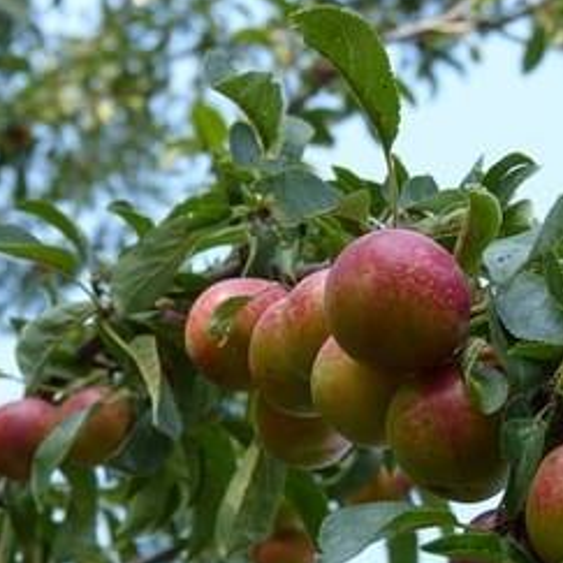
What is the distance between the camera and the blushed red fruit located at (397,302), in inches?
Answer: 27.3 inches
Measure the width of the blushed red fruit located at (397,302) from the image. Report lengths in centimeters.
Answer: 3.9 centimeters
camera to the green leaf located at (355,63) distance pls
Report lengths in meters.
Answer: 0.752 meters
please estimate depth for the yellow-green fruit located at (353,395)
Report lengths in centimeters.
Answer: 73.3 centimeters
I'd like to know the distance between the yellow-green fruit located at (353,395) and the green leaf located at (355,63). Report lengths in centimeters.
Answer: 10.1 centimeters
